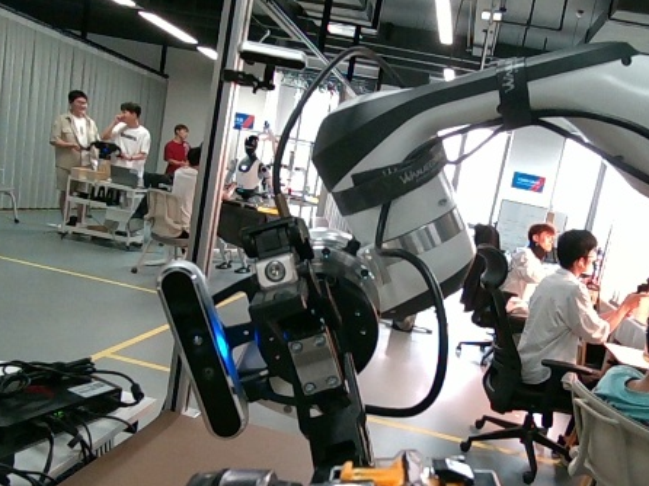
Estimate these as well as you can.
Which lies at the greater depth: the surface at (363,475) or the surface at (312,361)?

surface at (312,361)

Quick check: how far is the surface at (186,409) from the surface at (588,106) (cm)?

105.5

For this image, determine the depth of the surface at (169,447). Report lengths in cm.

105.1

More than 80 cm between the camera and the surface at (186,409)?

Yes.

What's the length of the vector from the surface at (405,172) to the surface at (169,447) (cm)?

86.8

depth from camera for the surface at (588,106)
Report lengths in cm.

34.8

